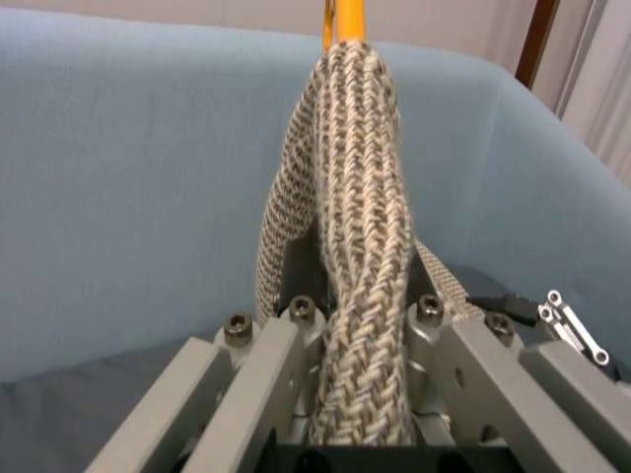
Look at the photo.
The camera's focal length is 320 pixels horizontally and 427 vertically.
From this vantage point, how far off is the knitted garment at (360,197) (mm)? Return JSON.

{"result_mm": 101}

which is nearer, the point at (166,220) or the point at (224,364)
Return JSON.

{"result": "point at (224,364)"}

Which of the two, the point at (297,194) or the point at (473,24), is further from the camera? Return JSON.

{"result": "point at (473,24)"}

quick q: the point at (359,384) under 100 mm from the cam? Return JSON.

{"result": true}

